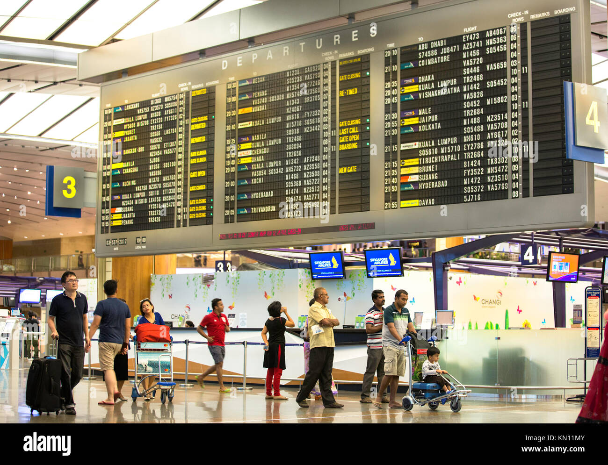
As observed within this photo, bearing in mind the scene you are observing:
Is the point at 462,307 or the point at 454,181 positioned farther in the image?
the point at 462,307

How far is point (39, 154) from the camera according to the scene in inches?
853

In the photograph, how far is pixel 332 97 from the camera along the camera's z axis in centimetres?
943

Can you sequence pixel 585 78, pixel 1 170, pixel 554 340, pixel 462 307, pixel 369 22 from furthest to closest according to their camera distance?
pixel 1 170 > pixel 462 307 > pixel 554 340 > pixel 369 22 > pixel 585 78

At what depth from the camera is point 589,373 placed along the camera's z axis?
41.1ft

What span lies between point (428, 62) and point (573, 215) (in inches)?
103

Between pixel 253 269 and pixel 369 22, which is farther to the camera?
pixel 253 269

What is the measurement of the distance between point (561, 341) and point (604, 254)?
31.7 feet

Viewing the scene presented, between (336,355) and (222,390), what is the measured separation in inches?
105

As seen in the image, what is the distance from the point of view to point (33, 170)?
2447 cm

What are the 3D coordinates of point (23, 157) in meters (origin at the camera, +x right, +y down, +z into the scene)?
(-8.78, -2.36, 22.34)

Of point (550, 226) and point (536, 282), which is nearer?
point (550, 226)

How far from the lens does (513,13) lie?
824cm

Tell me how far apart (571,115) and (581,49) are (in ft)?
2.82

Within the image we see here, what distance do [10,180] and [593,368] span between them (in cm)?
2212

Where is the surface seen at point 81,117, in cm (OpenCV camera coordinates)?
(-547, -282, 1750)

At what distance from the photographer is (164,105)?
35.9 ft

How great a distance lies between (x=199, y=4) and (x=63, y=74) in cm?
401

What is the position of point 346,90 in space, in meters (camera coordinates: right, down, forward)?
(0.56, -1.86, 9.34)

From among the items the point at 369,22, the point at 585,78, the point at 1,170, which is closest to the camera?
the point at 585,78

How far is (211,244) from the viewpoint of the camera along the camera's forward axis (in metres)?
10.2

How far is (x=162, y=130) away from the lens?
10.9m

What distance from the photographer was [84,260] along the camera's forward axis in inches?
1535
